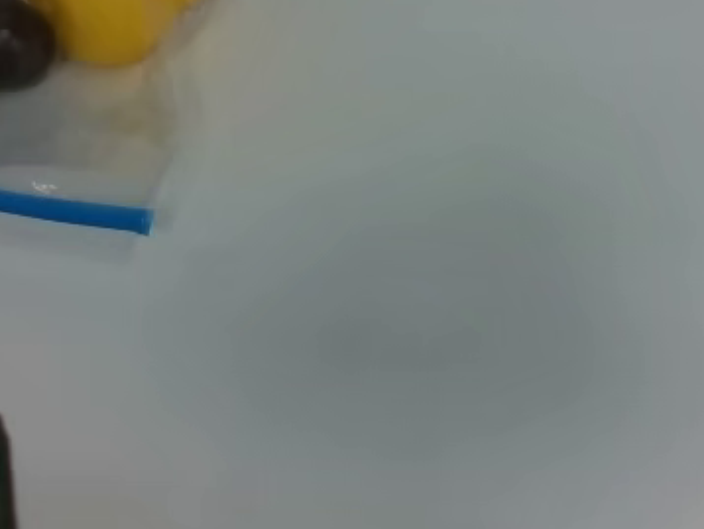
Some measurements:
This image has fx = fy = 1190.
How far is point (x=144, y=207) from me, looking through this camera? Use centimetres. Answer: It's 48.9 cm away.
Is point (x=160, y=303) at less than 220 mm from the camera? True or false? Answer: False.
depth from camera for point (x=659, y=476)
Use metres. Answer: That's 0.417 m.
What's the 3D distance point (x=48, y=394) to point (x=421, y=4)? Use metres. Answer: It's about 0.255 m.
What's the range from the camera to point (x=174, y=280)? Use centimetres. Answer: About 46.9 cm from the camera.
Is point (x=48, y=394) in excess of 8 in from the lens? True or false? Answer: True.
